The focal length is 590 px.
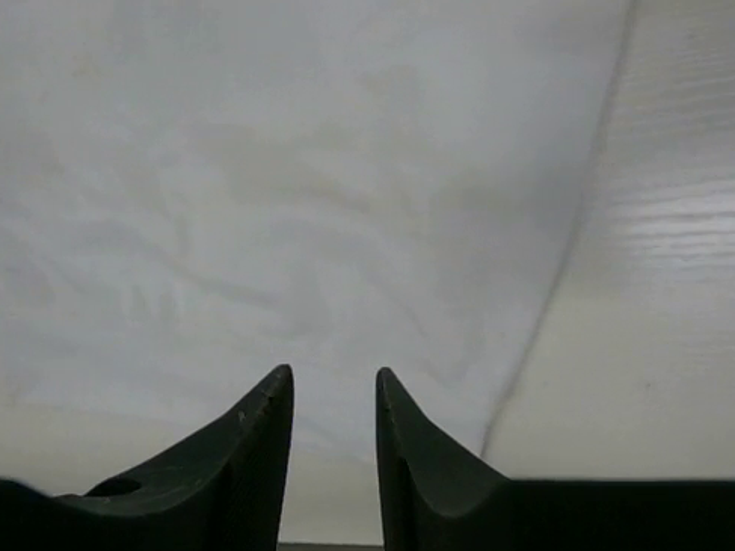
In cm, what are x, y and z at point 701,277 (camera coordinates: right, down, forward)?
(13.8, 0.1, 24.7)

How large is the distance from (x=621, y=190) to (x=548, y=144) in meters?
0.04

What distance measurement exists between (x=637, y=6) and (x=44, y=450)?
40.6cm

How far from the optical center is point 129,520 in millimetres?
44

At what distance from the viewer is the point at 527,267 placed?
25.9 cm

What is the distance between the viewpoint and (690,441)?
0.28m

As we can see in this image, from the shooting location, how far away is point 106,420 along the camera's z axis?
353 mm

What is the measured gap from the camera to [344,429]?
1.057ft

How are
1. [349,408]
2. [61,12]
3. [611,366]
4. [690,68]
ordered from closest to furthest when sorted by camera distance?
1. [690,68]
2. [61,12]
3. [611,366]
4. [349,408]

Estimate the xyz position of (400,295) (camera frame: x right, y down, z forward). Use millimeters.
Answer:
(15, 9, 277)

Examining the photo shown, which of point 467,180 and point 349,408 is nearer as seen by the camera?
point 467,180

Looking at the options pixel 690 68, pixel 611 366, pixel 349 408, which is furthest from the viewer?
pixel 349 408

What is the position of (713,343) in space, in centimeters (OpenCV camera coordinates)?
(15.2, 3.0, 26.0)

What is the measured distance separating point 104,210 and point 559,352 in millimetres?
225

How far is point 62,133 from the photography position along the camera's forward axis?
0.27 metres

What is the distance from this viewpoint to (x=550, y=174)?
0.24 metres

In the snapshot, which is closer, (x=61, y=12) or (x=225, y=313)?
(x=61, y=12)

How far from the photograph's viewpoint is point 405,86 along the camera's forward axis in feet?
0.77

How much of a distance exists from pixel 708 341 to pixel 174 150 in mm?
250

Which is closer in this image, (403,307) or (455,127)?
(455,127)

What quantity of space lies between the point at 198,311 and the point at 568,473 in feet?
0.69

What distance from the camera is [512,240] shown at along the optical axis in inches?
10.02

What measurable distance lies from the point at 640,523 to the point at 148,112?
0.26 m
